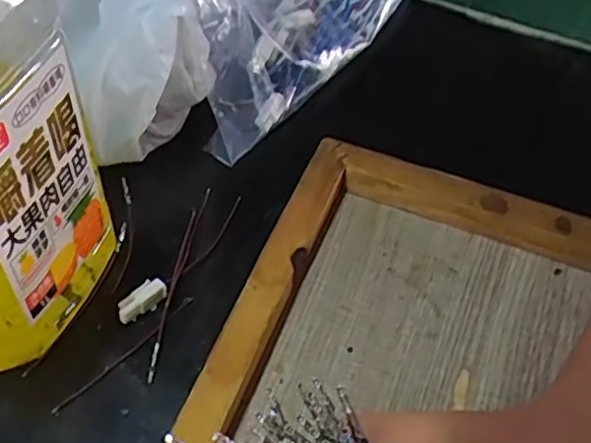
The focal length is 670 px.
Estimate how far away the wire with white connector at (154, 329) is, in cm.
33.1
